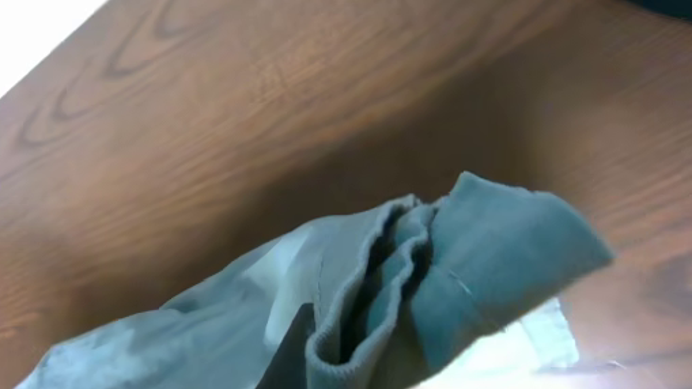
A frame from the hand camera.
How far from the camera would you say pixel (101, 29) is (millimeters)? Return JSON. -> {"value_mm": 552}
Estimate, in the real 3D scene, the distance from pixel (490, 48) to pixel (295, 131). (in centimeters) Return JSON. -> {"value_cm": 18.4}
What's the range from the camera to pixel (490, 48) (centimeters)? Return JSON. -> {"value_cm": 34.8}
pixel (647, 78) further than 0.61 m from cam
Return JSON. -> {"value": false}
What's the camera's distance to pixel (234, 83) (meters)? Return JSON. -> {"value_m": 0.452}
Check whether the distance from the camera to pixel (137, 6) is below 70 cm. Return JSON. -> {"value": true}
